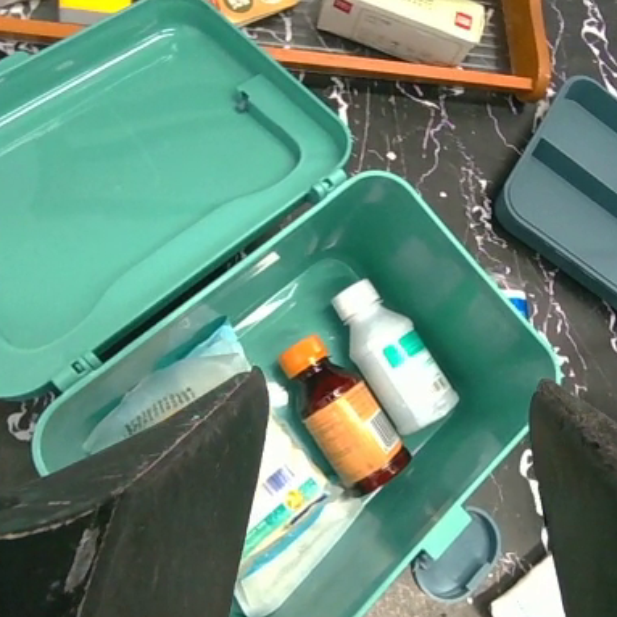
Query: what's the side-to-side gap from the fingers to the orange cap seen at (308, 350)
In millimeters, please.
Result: 56 millimeters left
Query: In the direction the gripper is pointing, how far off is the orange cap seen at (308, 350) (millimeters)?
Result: roughly 146 millimeters
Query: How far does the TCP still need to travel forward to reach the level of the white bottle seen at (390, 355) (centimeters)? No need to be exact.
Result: roughly 15 centimeters
